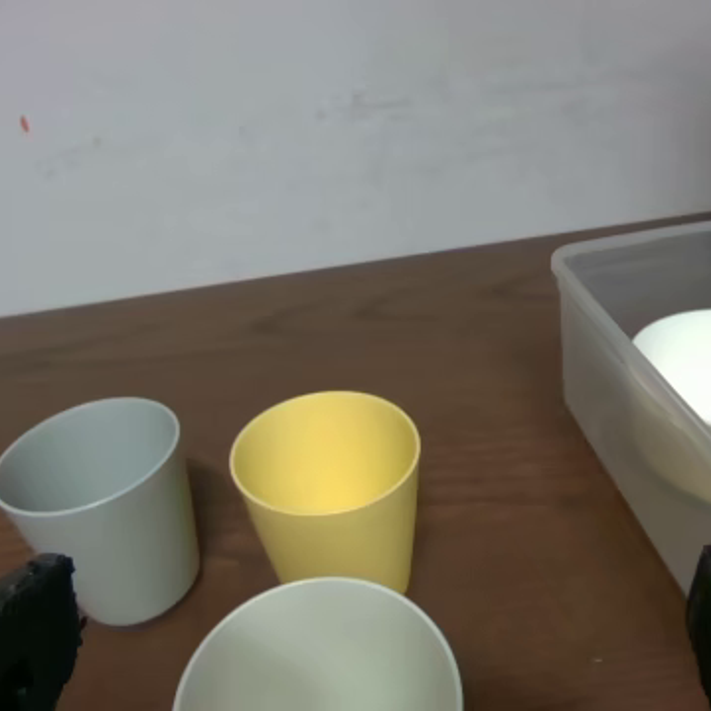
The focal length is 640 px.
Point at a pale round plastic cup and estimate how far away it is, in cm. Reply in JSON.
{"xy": [99, 476], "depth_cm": 30.8}
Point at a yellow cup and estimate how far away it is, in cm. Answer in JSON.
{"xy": [322, 457], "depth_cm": 30.0}
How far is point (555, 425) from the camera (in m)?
0.384
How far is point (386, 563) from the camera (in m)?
0.265
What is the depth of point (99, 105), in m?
0.501
